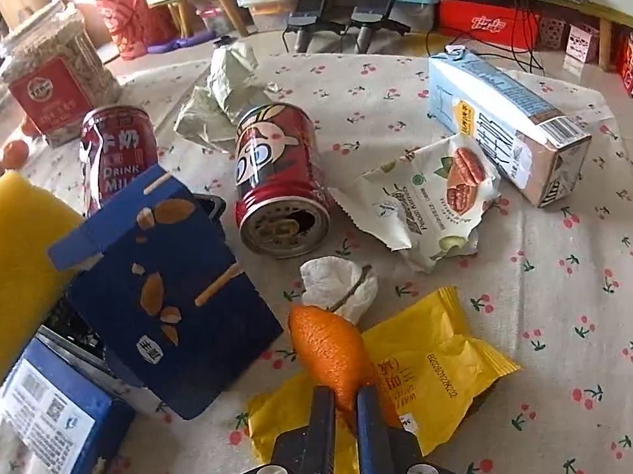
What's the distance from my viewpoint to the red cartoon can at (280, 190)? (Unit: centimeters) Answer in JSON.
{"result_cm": 19.0}
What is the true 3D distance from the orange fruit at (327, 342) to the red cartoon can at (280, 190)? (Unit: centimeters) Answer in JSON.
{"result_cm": 8.8}
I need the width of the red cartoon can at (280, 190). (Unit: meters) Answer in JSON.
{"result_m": 0.046}
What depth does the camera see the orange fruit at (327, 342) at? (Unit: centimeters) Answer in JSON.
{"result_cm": 14.2}
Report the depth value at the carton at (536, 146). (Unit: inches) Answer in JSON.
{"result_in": 7.5}
